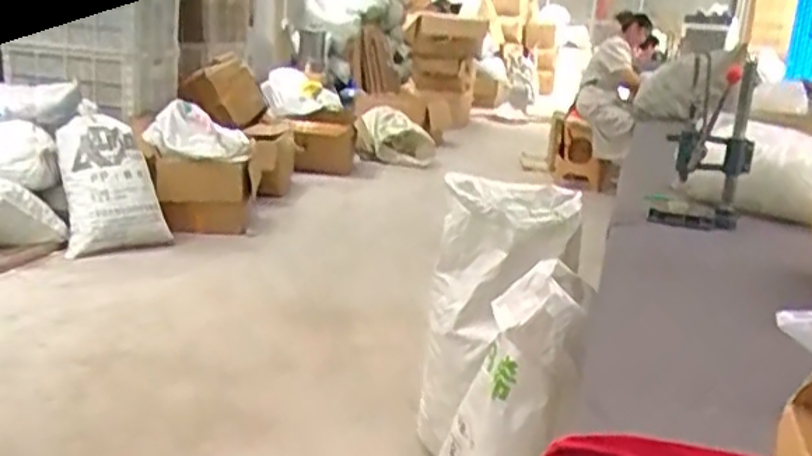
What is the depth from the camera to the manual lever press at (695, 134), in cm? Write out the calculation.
Opposite edges: (733, 65), (692, 228)
Real size parallel to the image plane: about 39.2 cm
Size in pixels = sqrt((733 - 692)^2 + (228 - 65)^2) = 168 px
Focal length: about 790 px
Depth = focal length * real size / size in pixels = 790 * 39.2 / 168 = 184.3 cm
